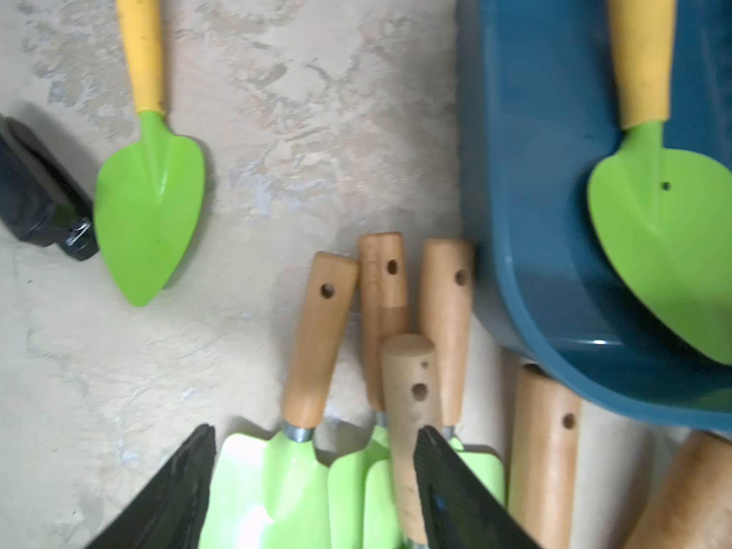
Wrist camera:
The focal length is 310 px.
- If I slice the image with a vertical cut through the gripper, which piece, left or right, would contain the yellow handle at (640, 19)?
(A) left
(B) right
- B
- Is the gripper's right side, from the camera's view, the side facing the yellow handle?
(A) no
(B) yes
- B
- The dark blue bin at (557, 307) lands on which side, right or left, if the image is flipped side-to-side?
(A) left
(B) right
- A
